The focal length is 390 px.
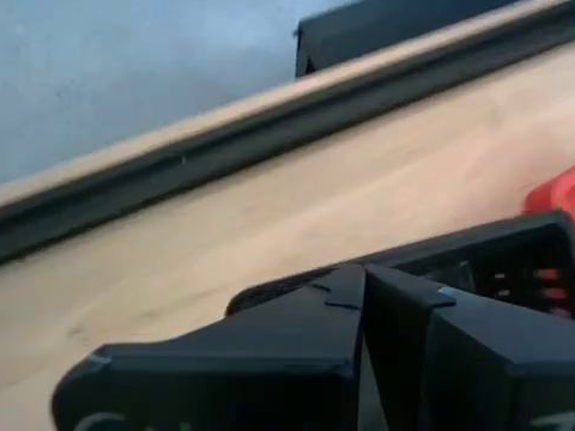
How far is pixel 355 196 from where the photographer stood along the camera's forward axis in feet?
0.633

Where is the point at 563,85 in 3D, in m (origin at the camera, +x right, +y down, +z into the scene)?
(0.165, -0.078, 0.216)

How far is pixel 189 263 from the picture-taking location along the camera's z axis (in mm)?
183

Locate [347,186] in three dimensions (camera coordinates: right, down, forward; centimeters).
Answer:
(3.1, -1.5, 19.4)

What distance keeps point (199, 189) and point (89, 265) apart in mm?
59

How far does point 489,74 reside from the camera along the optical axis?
0.214m

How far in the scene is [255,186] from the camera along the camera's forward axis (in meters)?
0.192

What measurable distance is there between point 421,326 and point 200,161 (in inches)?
5.94

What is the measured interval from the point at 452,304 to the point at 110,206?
166 mm

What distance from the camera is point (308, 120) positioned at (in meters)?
0.198

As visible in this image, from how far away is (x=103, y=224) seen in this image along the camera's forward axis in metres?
0.188

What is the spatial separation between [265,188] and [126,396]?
0.157m

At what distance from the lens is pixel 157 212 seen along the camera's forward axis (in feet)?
0.623

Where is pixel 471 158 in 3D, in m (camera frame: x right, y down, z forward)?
(0.100, -0.031, 0.202)

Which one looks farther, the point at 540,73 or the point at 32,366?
the point at 540,73

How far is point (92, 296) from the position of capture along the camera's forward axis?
178 mm

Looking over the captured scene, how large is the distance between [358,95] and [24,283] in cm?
17.9

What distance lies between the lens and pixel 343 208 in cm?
19.1

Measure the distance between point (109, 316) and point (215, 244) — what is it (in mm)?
54
